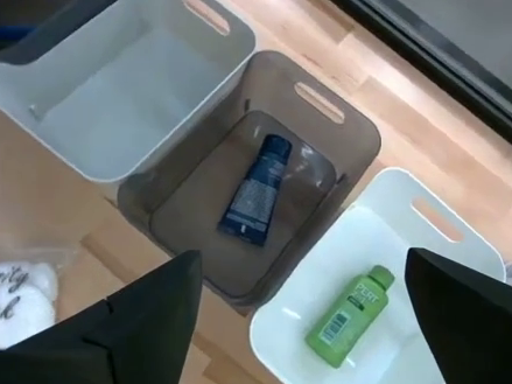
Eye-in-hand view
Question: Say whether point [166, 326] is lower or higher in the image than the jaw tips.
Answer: Point [166, 326] is lower in the image.

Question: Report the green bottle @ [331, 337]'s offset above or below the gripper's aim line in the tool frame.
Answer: Move the gripper 16.1 cm down.

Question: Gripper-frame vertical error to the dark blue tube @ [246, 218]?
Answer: It's 8.0 cm down.

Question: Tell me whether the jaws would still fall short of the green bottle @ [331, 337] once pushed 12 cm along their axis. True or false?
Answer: true

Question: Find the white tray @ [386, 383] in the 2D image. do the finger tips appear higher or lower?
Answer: The finger tips are higher in the 2D image.

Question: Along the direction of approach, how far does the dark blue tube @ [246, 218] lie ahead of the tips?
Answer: About 23.4 cm.

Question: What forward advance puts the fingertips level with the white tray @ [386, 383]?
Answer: Estimated 16.3 cm.

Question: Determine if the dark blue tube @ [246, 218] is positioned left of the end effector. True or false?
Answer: true

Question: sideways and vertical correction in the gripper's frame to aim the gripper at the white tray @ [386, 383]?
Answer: Move 8.6 cm right and 20.8 cm down.

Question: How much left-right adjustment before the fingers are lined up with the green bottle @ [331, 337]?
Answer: Just about 3.5 cm right.

